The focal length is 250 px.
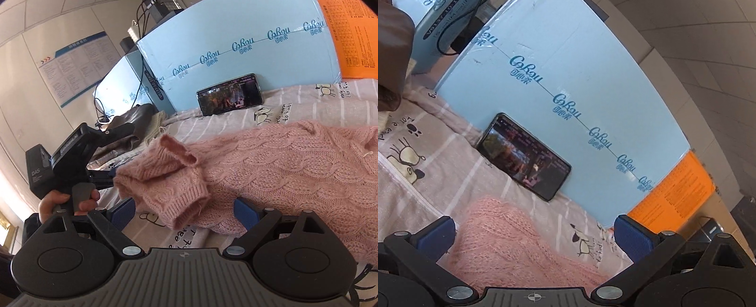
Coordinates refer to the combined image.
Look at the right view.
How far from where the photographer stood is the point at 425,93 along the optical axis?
0.31 meters

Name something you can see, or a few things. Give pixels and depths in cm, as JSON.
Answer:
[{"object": "orange box", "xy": [681, 191], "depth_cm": 63.4}, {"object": "phone", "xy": [527, 156], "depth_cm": 39.8}]

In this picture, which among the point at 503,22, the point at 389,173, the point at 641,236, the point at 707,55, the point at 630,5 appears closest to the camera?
the point at 641,236

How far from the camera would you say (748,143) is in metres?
3.62

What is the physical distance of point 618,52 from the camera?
1.265 ft

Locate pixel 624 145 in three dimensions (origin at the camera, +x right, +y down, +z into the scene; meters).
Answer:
(0.109, -0.014, 0.474)

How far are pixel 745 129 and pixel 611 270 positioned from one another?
4.20 m

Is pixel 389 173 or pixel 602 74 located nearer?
pixel 389 173

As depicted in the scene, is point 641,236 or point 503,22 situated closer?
point 641,236

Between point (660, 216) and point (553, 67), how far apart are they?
0.49 m

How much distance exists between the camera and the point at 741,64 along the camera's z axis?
2.36 meters

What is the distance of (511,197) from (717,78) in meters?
3.76

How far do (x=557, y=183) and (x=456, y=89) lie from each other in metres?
0.23

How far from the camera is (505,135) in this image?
1.223 feet

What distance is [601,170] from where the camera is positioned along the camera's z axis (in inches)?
18.99

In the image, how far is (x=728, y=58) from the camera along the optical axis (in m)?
2.48

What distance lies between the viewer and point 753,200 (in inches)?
197.17

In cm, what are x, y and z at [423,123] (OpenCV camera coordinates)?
(-17.2, -3.7, 27.1)
